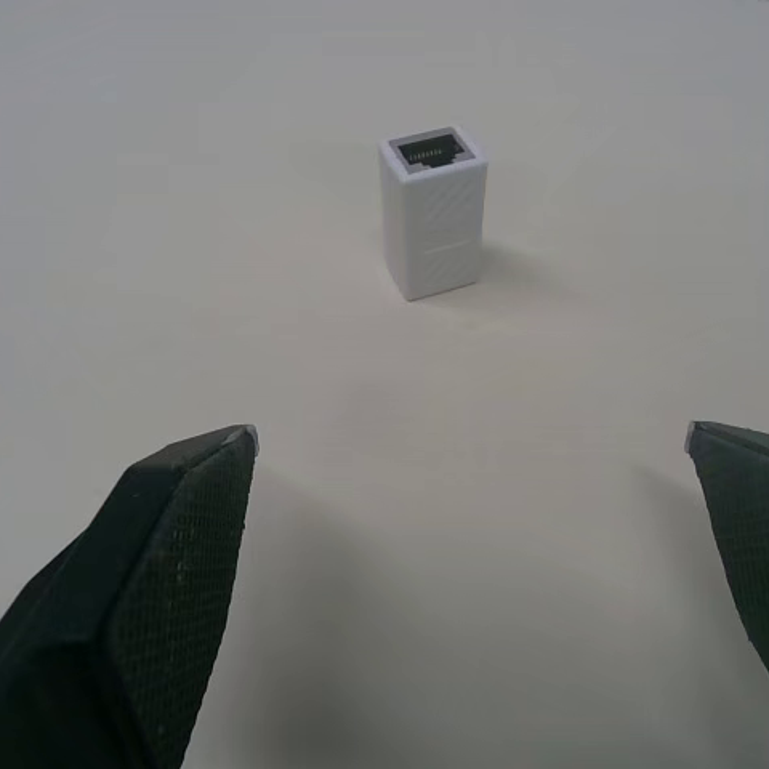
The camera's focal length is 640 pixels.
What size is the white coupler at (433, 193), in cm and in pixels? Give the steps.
Real size ≈ 3.9 cm
Opposite edges: (430, 131), (439, 292)
Apparent size = √((439 − 430)² + (292 − 131)²) = 161 px
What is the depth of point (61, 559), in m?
0.07
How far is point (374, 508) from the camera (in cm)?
11.9
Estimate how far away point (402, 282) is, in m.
0.15
